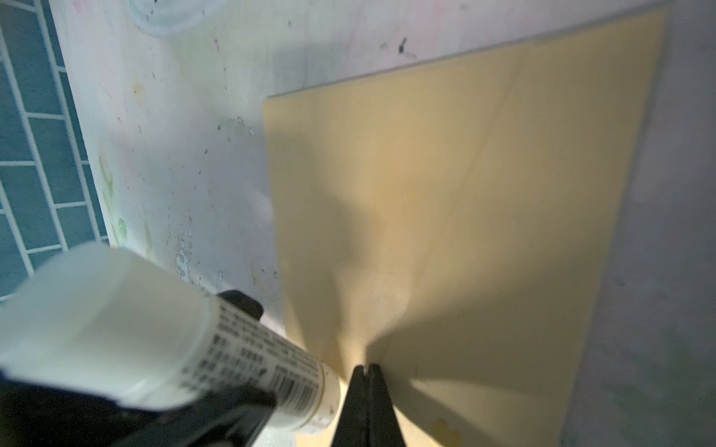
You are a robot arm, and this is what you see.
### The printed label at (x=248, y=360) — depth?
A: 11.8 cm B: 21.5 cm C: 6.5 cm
C

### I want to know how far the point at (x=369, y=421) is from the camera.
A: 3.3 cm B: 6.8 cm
B

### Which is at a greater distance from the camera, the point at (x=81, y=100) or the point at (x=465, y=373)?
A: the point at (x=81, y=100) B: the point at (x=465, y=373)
A

